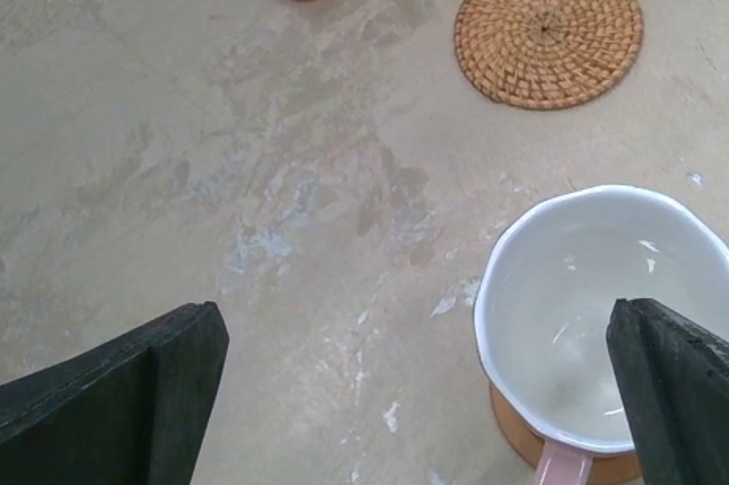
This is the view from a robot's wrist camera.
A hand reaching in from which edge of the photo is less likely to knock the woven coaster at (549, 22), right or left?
Left.
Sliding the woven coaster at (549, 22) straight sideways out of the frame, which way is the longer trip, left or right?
Left.
